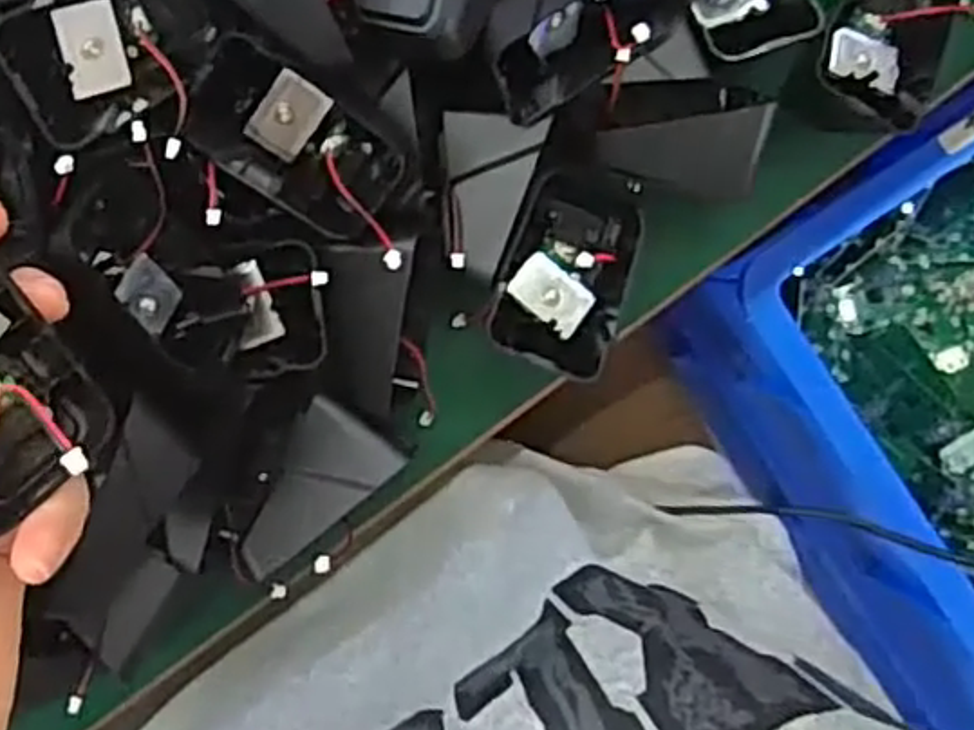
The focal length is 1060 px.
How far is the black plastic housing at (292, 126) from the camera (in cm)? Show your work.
Endpoints: (199, 80), (421, 222)
True span ≈ 8.5 cm
Span in the image = sqrt((421 - 199)^2 + (222 - 80)^2) = 264 px
Distance = focal length * true span / span in the image = 1060 * 8.5 / 264 = 34.1 cm
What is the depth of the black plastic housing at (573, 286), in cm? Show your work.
Endpoints: (588, 171), (540, 364)
True span ≈ 7.1 cm
Span in the image = sqrt((588 - 540)^2 + (364 - 171)^2) = 199 px
Distance = focal length * true span / span in the image = 1060 * 7.1 / 199 = 37.8 cm
